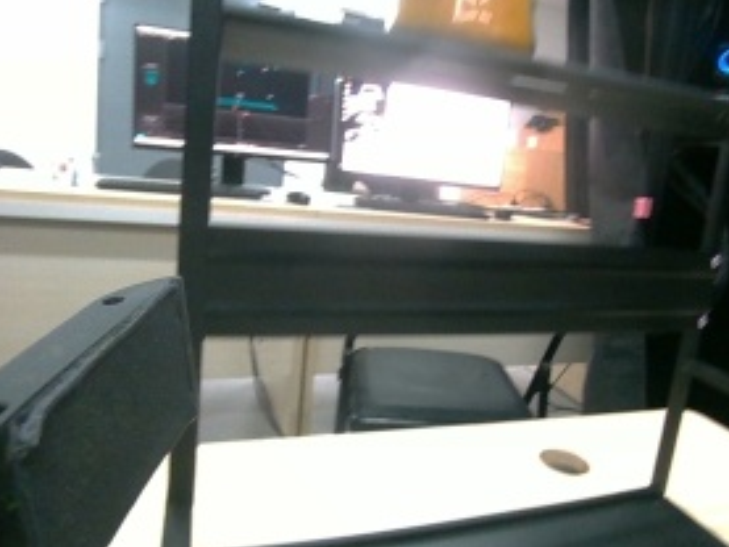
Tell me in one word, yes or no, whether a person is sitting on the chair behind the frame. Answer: No
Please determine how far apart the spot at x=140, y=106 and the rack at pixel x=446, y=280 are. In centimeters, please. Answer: 163.3
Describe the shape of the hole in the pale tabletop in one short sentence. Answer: The hole is round, looking oval from this angle.
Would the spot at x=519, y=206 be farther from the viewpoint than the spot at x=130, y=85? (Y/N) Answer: N
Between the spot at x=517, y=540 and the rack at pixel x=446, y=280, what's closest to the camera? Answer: rack at pixel x=446, y=280
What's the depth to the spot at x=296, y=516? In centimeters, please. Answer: 43.2
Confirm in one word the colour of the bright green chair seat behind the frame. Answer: Black
